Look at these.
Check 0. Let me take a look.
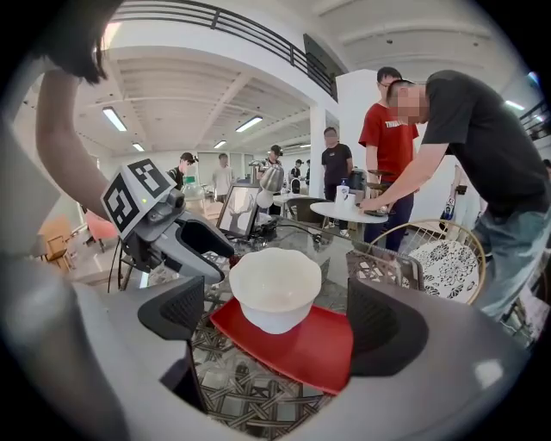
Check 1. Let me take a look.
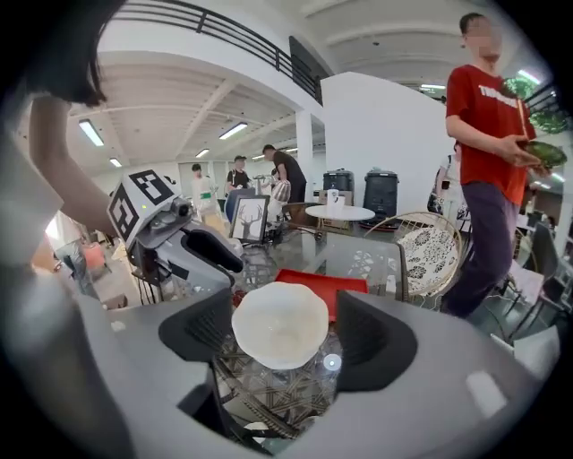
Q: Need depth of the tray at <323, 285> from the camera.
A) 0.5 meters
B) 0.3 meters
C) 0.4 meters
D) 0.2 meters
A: B
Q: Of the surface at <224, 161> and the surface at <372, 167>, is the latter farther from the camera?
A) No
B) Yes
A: A
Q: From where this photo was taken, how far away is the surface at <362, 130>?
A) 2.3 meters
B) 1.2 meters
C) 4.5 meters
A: A
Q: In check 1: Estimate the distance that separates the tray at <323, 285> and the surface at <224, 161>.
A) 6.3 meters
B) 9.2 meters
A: A
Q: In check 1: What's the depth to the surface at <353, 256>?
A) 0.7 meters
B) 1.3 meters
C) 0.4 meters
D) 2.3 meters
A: C
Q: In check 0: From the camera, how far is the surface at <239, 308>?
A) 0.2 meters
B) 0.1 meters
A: A
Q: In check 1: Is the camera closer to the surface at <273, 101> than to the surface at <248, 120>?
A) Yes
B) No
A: A
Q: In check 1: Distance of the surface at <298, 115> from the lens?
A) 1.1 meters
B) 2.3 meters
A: B
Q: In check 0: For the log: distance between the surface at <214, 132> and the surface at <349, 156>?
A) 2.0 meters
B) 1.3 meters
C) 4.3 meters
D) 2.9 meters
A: C
